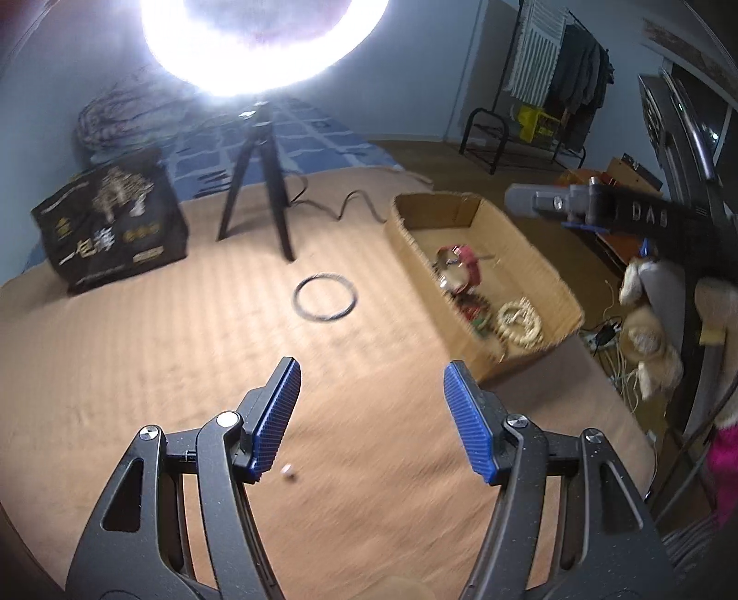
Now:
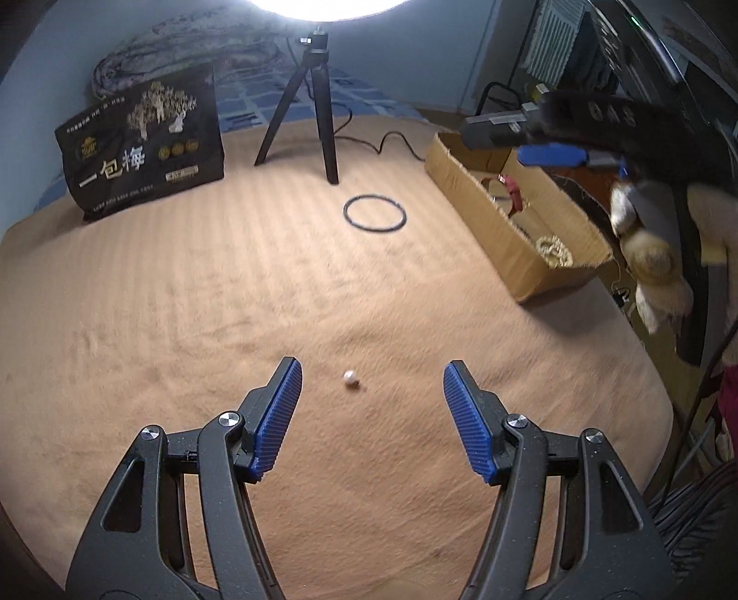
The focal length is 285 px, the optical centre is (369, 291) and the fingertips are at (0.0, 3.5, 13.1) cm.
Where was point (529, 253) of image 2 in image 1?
[473, 346]
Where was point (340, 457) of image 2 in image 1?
[279, 534]
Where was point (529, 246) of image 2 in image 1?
[473, 339]
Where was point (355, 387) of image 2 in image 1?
[291, 479]
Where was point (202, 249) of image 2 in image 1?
[165, 340]
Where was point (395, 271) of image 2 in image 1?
[337, 365]
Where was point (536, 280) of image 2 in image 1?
[483, 370]
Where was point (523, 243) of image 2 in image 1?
[467, 335]
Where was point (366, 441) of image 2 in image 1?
[300, 524]
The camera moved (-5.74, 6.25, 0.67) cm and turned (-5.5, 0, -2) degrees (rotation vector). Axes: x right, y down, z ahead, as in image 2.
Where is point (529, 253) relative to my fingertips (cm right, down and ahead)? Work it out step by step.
Same point in image 1: (473, 346)
Lens distortion: too large to triangulate
Depth ≈ 23.2 cm
Right of the camera ≈ 14.7 cm
Down from the camera ≈ -3.5 cm
From the fingertips = (right, down, depth) - fingertips = (14.7, -3.5, 23.2) - (0.0, 3.5, 13.1) = (14.7, -7.0, 10.1) cm
Is that point where the fingertips would close? no
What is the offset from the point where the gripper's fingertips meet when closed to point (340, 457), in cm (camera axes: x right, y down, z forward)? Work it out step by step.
Same point in image 1: (279, 534)
Lens distortion: too large to triangulate
Depth ≈ 16.4 cm
Right of the camera ≈ -1.9 cm
Down from the camera ≈ 11.0 cm
From the fingertips = (right, down, depth) - fingertips = (-1.9, 11.0, 16.4) - (0.0, 3.5, 13.1) = (-1.9, 7.5, 3.3) cm
Is that point where the fingertips would close? no
